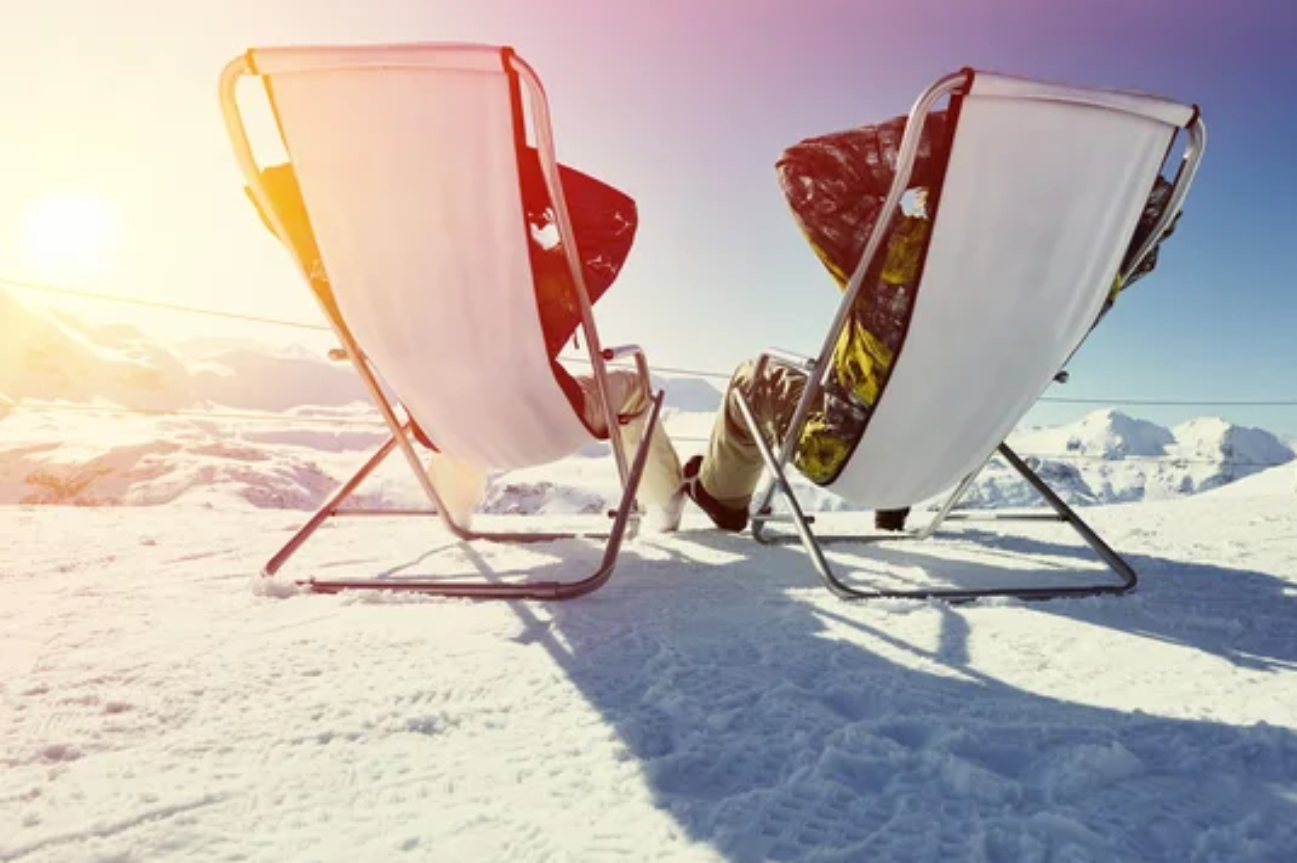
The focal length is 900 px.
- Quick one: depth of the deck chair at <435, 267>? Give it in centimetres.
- 157.5 centimetres.
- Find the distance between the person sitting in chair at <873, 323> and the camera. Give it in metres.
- 1.691 metres.
